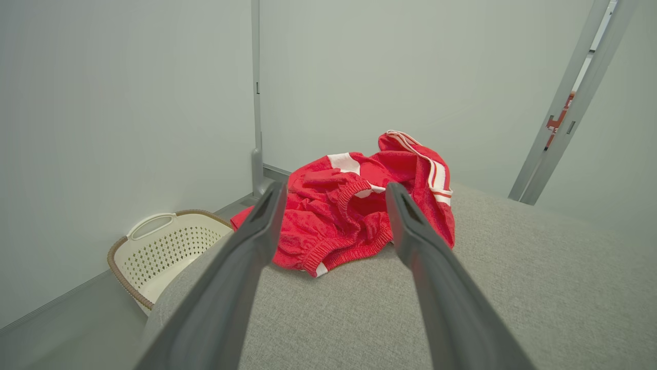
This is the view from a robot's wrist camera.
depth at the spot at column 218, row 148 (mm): 746
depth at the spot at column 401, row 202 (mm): 93
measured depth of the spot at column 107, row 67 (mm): 464
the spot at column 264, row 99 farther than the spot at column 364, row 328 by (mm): 817
